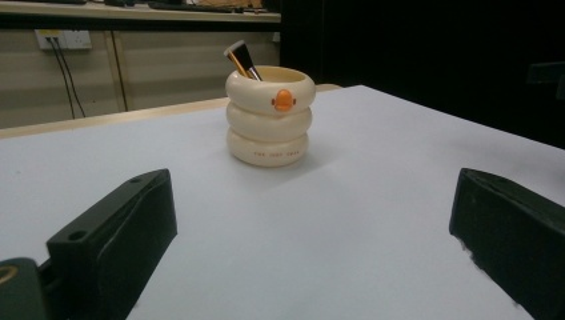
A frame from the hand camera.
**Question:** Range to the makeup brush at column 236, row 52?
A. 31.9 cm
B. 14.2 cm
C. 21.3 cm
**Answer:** A

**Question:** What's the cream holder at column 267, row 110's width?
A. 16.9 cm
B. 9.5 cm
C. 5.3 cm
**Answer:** B

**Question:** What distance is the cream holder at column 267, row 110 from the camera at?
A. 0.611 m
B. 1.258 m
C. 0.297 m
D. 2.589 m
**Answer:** C

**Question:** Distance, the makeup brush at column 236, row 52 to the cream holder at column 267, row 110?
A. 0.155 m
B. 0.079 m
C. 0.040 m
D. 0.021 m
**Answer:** B

